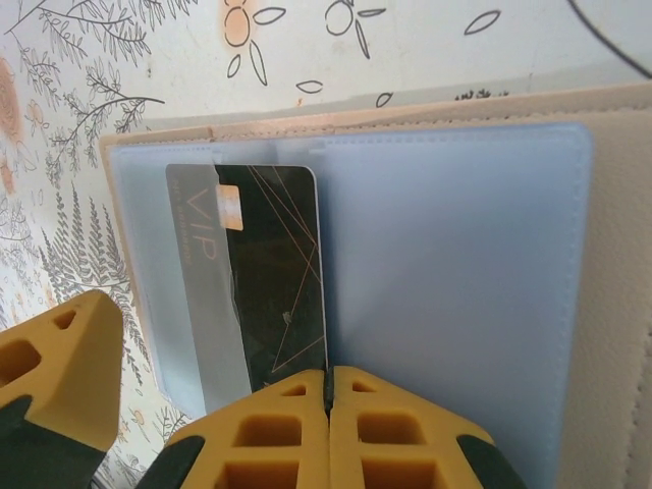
camera depth of the card holder seen at x=459, y=256 (m): 0.074
the point at x=303, y=376 depth value (m): 0.085
distance from camera to the point at x=425, y=317 (m): 0.082
the point at x=63, y=280 camera range (m): 0.232
the point at x=323, y=351 depth (m): 0.098
